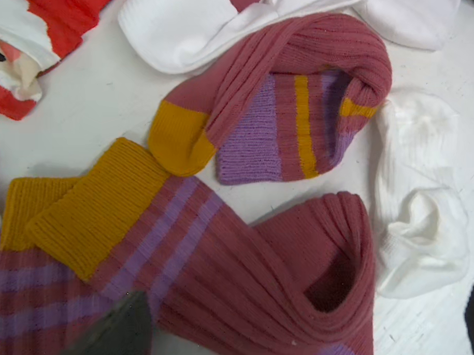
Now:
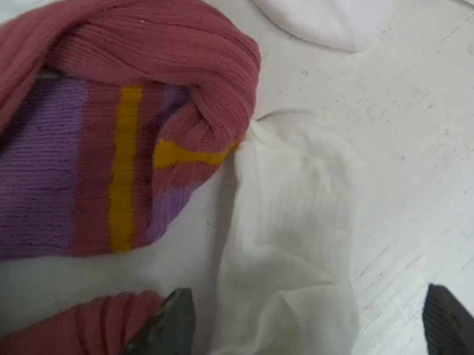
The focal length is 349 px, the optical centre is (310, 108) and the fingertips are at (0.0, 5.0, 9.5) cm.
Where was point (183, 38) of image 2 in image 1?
[351, 38]
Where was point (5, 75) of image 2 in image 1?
[264, 62]
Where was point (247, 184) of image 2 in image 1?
[392, 127]
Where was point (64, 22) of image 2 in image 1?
[293, 30]
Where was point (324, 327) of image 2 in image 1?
[450, 214]
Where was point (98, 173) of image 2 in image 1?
[289, 129]
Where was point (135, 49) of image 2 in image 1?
[324, 46]
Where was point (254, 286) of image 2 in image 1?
[402, 191]
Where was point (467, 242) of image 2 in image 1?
out of view
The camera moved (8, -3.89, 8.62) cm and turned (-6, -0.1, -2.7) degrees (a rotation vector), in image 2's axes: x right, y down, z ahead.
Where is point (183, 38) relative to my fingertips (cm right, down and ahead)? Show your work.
In image 1: (351, 38)
Lens distortion: small
Without the rotation = (351, 38) rotated by (6, 0.1, 2.7) degrees = (357, 1)
Parallax in x = 357 - 183 = 174 px
Pixels from centre = 357 - 310 = 47 px
Depth = (focal length * move right - pixels from centre * move ahead) / parallax = (349 * 8 - 47 * 8.62) / 174 = (2792 - 405.14) / 174 = 2386.86 / 174 = 13.7 cm
Right of the camera = (x - centre x) * depth / focal length = (183 - 310) * 13.7 / 349 = -5.0 cm
Down from the camera = (y - centre y) * depth / focal length = (38 - 108) * 13.7 / 349 = -2.7 cm
From the fingertips = (right, down, depth) - fingertips = (-5.0, -2.7, 13.7) - (0.0, 5.0, 9.5) = (-5.0, -7.7, 4.2) cm
Between the fingers? no
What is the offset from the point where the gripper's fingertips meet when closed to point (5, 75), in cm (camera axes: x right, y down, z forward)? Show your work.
In image 1: (264, 62)
Lens distortion: small
Without the rotation = (264, 62) rotated by (6, 0.1, 2.7) degrees = (267, 22)
Parallax in x = 267 - 5 = 262 px
Pixels from centre = 267 - 310 = -43 px
Depth = (focal length * move right - pixels from centre * move ahead) / parallax = (349 * 8 - (-43) * 8.62) / 262 = (2792 - (-370.66)) / 262 = 3162.66 / 262 = 12.1 cm
Right of the camera = (x - centre x) * depth / focal length = (5 - 310) * 12.1 / 349 = -10.6 cm
Down from the camera = (y - centre y) * depth / focal length = (75 - 108) * 12.1 / 349 = -1.1 cm
From the fingertips = (right, down, depth) - fingertips = (-10.6, -1.1, 12.1) - (0.0, 5.0, 9.5) = (-10.6, -6.1, 2.6) cm
Between the fingers? no
